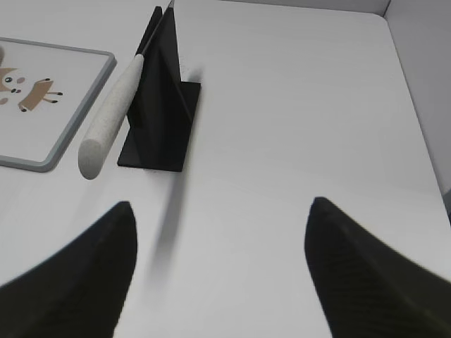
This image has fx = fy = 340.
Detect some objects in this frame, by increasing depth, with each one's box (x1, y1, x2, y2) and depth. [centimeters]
1. white cylindrical roll: [78, 54, 144, 180]; 26.0 cm
2. black metal bookend: [118, 7, 201, 172]; 40.7 cm
3. white tray: [0, 38, 116, 172]; 48.8 cm

